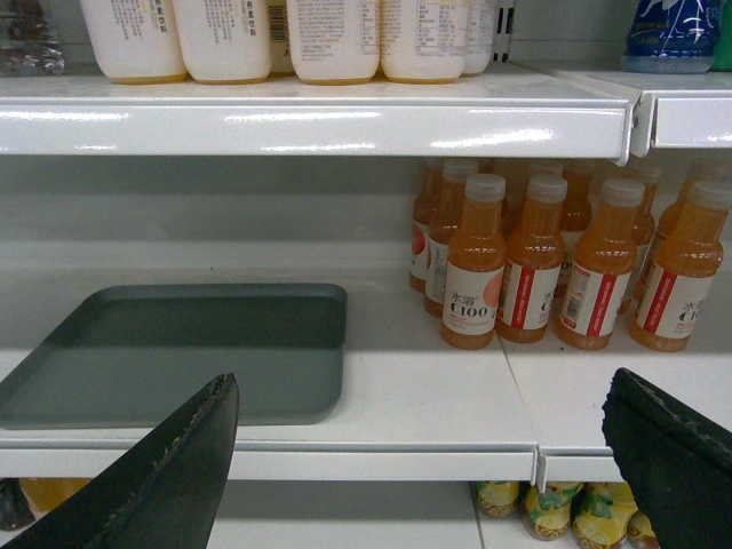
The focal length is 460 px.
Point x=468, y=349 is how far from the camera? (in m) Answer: Roughly 0.532 m from the viewpoint.
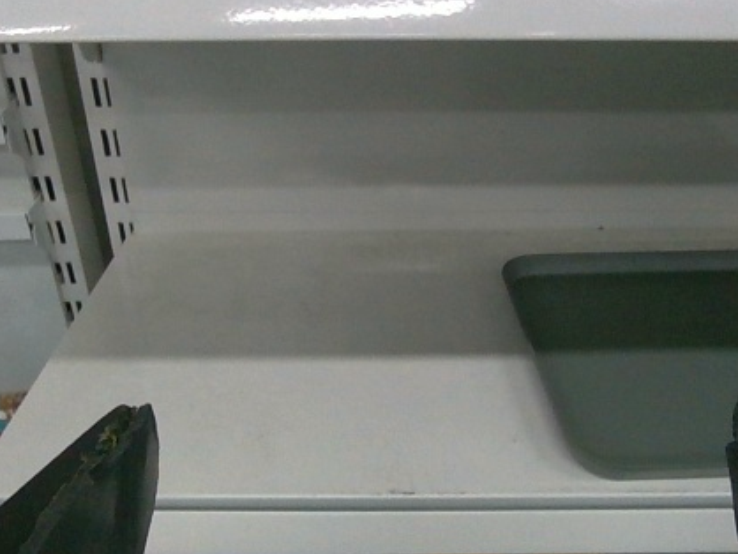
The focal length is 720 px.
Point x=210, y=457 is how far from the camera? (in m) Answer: Roughly 0.445 m from the viewpoint.
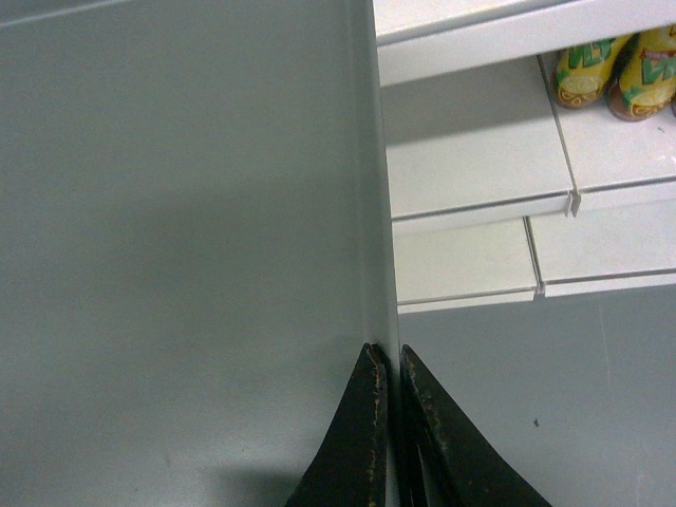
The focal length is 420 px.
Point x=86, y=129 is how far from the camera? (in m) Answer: Roughly 0.149 m from the viewpoint.
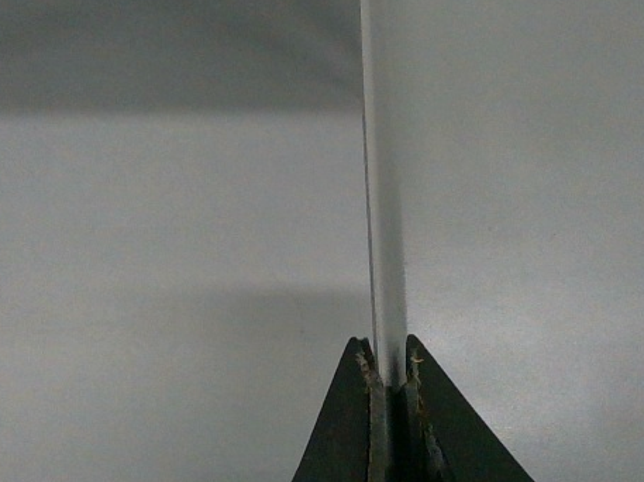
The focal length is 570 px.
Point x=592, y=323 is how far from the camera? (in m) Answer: Roughly 0.112 m from the viewpoint.
